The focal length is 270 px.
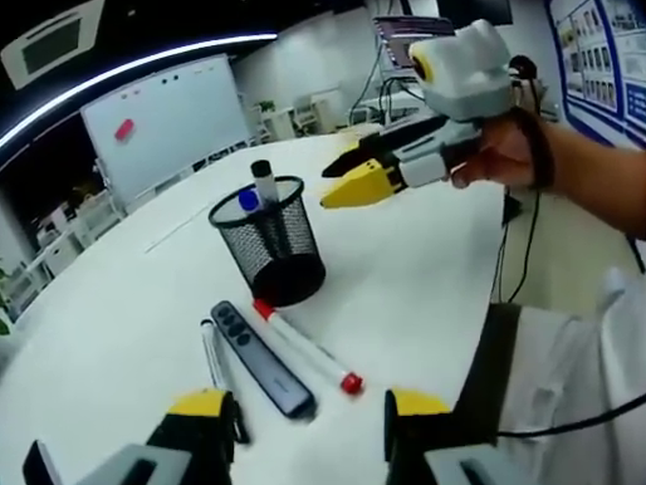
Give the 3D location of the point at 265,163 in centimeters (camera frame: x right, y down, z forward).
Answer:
(-3.9, -5.5, 17.5)

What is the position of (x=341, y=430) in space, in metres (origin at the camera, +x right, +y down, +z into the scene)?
(0.013, 0.117, 0.135)

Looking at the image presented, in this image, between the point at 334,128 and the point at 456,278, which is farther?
the point at 334,128

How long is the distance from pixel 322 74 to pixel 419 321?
534.2 centimetres

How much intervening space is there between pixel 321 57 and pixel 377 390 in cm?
545.6

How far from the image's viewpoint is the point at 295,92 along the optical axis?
190.52 inches

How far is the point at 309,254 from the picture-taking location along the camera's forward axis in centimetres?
23.5

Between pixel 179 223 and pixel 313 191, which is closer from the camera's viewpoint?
pixel 313 191

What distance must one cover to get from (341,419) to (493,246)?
219 millimetres

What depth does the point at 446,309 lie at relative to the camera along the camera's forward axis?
0.192 meters

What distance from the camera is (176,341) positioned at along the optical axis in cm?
23.5

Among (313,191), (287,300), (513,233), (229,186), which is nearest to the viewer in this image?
(287,300)

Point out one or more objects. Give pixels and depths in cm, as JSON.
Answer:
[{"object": "table", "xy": [425, 297], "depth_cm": 20.9}]

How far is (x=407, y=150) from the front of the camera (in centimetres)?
17.7

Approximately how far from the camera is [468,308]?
18.6cm

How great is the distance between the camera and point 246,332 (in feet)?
0.685

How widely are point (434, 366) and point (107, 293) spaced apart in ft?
1.760

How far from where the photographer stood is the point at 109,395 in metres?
0.181
